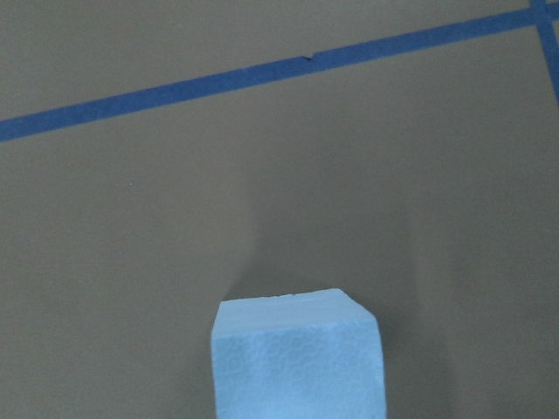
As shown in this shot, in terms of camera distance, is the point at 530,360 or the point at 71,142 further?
the point at 530,360

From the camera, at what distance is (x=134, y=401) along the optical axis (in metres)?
0.20

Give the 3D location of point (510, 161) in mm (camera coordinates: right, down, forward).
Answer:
(125, -27, 219)

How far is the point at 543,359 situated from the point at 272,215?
0.17 meters

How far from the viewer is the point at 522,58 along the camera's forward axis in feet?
0.73

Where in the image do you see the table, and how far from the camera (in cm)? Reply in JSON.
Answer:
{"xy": [263, 175], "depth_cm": 20.5}

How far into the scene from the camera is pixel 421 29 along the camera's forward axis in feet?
0.71

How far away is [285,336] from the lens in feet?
0.46

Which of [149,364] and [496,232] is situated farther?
[496,232]

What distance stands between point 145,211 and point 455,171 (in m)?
0.16

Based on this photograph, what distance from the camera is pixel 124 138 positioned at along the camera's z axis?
0.649 ft

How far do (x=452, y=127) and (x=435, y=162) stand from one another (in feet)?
0.07

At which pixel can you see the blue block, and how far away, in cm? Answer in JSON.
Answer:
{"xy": [297, 358], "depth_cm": 14.0}

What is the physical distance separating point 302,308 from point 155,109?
0.12 meters

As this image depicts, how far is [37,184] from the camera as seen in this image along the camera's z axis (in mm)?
193

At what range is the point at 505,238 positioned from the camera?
218mm

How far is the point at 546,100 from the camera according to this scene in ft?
0.73

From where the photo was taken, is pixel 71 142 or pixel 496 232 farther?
pixel 496 232

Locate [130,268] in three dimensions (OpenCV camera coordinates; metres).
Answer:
(-0.072, 0.028, 0.197)
